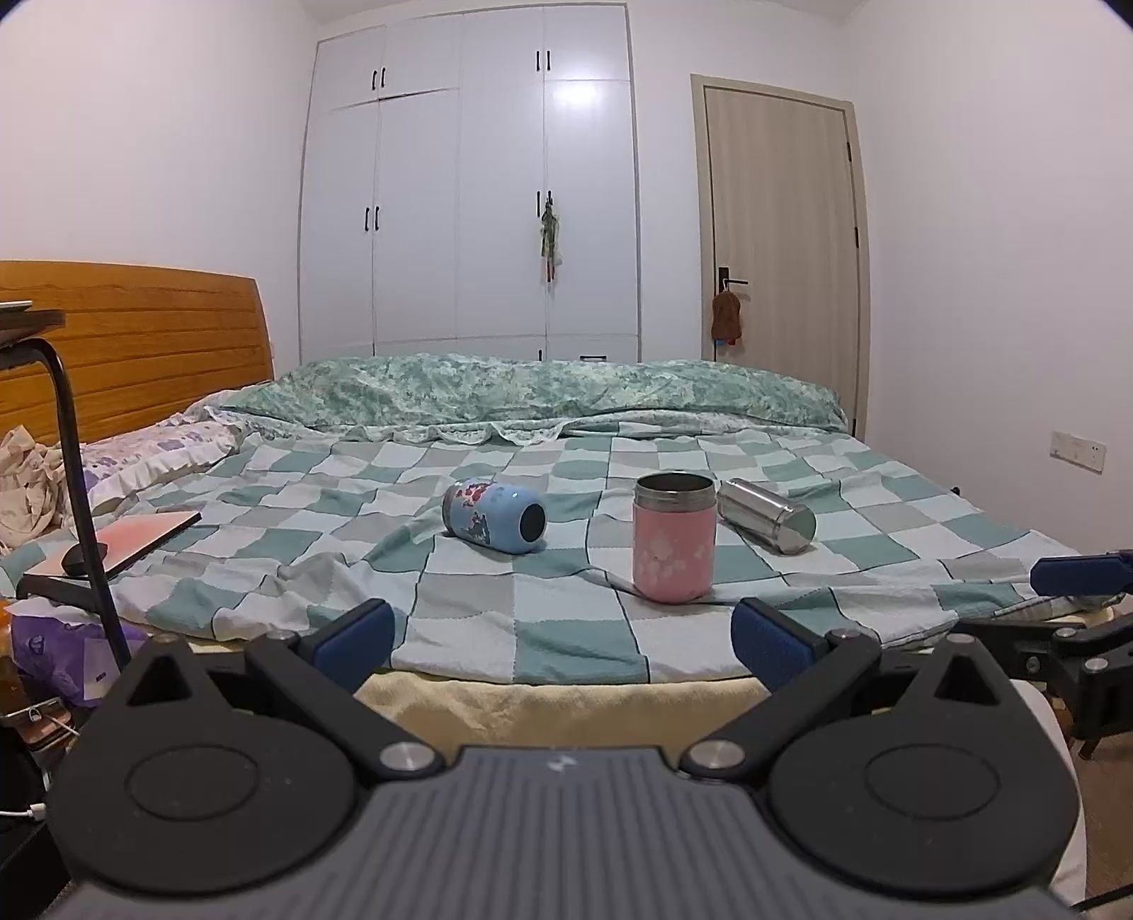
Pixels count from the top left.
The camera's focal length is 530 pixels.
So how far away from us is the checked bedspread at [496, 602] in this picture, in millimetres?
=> 488 millimetres
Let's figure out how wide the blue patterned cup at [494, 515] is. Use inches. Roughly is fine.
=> 3 inches
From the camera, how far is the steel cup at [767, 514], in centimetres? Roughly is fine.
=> 62 centimetres
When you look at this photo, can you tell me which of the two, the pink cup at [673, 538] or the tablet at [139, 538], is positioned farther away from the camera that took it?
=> The tablet
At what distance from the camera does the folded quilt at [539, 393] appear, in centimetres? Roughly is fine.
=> 135 centimetres
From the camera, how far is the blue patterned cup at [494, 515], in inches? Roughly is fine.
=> 24 inches
